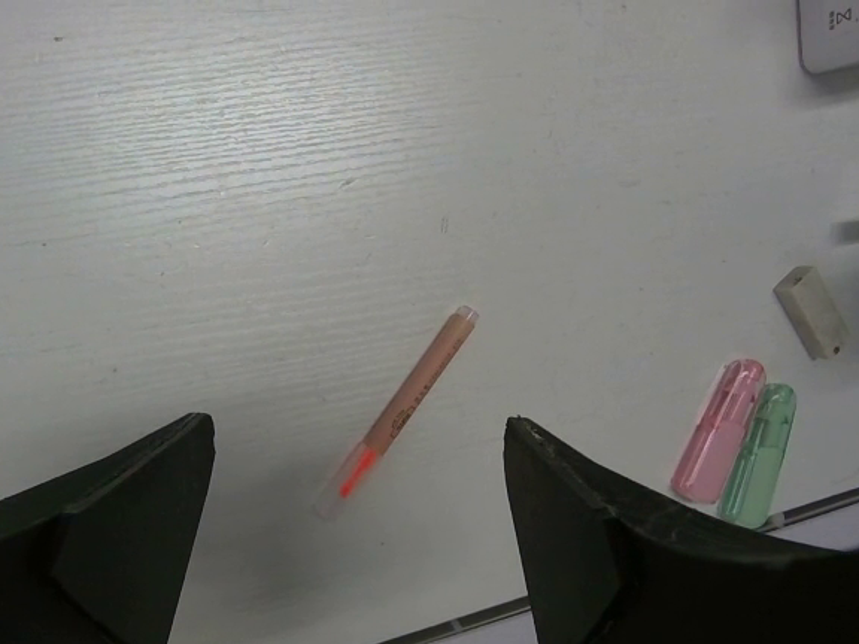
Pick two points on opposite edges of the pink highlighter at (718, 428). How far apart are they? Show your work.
Physical size: about 2.5 cm
Edges: (700, 420), (742, 439)
Size in the image = sqrt((742 - 700)^2 + (439 - 420)^2) = 46 px
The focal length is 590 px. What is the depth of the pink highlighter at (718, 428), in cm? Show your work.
Depth = focal length * physical size / size in the image = 590 * 2.5 / 46 = 32.1 cm
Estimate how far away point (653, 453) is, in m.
0.327
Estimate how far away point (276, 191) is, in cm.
25.3
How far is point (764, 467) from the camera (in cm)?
33.4
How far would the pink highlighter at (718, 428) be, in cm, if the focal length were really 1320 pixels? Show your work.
Depth = focal length * physical size / size in the image = 1320 * 2.5 / 46 = 71.7 cm
